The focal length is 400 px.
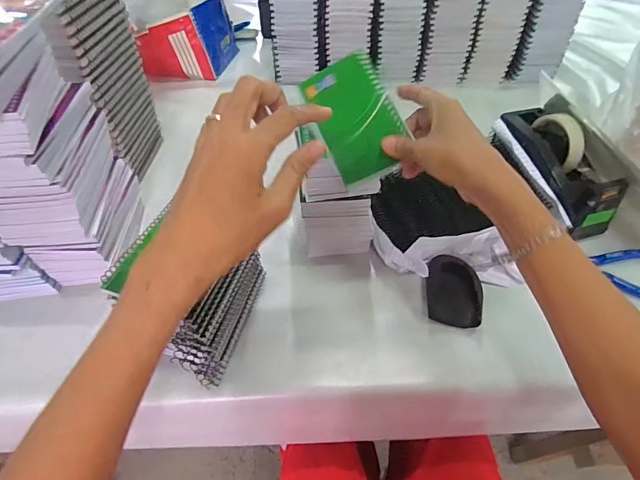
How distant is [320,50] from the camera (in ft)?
2.498

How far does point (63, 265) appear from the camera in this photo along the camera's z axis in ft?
1.592

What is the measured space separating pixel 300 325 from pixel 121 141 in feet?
1.216

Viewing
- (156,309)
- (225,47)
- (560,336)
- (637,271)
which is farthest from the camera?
(225,47)

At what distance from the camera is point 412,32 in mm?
752

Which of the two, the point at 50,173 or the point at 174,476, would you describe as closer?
the point at 50,173

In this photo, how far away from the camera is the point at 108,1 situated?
512 mm

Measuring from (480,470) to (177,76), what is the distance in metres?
0.862

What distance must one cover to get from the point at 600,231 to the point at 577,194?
0.081 meters

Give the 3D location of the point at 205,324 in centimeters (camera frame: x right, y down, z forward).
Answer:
(-10.7, 7.9, 37.8)

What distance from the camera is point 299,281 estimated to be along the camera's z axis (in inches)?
19.82

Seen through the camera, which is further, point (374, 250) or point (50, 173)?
point (374, 250)

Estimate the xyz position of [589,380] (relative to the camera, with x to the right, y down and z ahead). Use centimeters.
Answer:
(19.9, 10.4, 28.6)

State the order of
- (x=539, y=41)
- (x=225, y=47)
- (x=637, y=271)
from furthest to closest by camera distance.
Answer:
(x=225, y=47)
(x=539, y=41)
(x=637, y=271)

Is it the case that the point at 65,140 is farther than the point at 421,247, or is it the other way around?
the point at 421,247

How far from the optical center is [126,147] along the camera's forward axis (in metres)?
0.587

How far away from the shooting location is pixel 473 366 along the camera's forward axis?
0.424 metres

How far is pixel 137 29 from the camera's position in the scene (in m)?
0.736

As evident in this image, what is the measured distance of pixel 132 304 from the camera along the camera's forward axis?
0.772 ft

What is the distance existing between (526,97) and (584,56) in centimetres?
34.0

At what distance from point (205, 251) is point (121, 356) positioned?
0.074m

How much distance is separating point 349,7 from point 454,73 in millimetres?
256

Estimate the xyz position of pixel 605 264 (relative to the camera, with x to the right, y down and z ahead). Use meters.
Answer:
(0.378, 0.033, 0.509)
